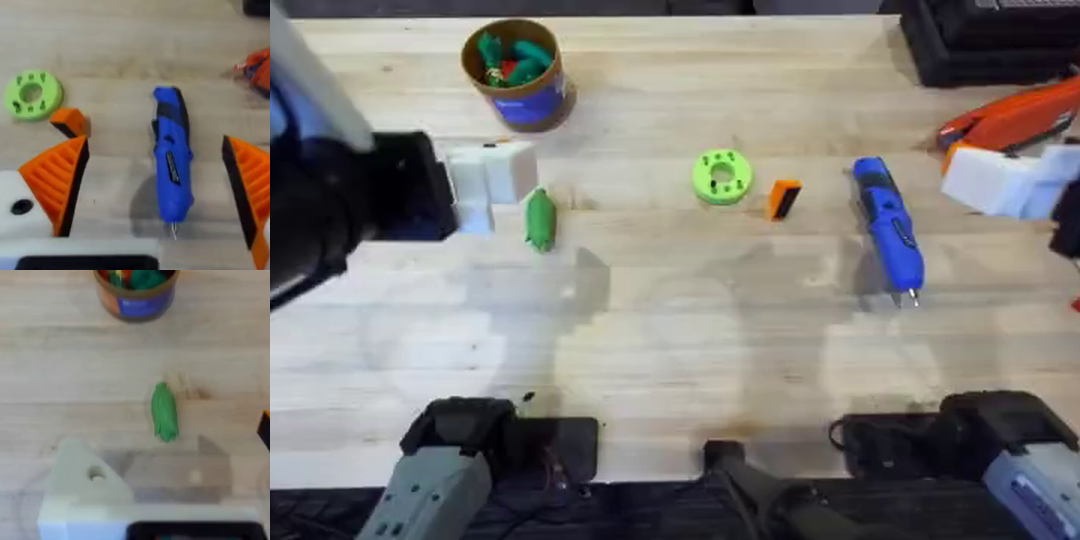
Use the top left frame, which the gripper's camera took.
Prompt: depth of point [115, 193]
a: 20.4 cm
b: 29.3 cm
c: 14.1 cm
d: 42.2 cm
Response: d

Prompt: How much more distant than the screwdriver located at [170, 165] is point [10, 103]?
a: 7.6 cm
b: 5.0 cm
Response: a

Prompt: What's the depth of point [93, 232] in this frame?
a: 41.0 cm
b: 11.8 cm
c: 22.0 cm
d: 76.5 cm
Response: a

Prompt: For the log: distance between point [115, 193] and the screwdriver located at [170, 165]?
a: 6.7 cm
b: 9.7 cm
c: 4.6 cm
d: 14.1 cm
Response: b

